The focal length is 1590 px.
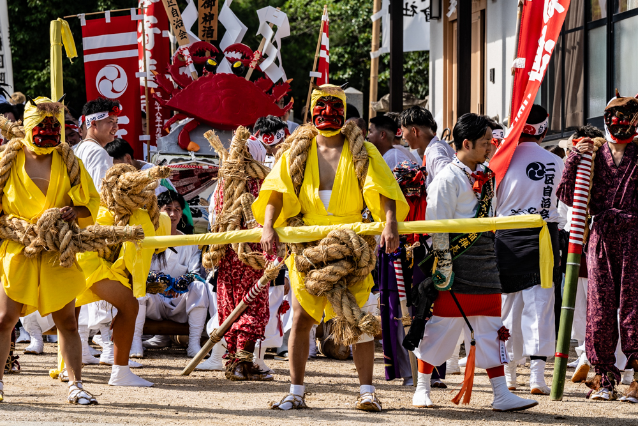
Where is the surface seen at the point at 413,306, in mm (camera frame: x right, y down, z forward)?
(690, 683, 11617)

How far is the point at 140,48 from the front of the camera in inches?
824

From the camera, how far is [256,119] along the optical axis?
1906cm

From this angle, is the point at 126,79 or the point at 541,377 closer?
the point at 541,377

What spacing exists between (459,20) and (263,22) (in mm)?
2786

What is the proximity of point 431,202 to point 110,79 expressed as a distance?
11.1 m

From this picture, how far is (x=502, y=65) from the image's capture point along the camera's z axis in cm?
2403

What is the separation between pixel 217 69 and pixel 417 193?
28.6 feet

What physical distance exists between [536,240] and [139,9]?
422 inches

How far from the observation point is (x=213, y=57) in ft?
65.6

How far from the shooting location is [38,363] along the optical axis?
1371 centimetres

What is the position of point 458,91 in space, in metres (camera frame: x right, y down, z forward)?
(1.91, -1.66, 21.80)

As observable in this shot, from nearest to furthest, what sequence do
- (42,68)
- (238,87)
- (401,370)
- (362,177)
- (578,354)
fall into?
1. (362,177)
2. (401,370)
3. (578,354)
4. (238,87)
5. (42,68)

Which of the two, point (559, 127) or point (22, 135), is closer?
point (22, 135)

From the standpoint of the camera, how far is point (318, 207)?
10078 millimetres

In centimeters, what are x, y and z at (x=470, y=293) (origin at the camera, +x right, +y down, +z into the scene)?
(96, 51, 1013)

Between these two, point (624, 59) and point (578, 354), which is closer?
point (578, 354)

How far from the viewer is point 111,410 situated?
984 cm

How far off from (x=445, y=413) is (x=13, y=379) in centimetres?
379

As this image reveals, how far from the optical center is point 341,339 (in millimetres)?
9648

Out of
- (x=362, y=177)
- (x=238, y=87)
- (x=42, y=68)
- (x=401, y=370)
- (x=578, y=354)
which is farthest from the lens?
(x=42, y=68)

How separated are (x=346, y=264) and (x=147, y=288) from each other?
12.4ft

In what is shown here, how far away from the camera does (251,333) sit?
12.7m
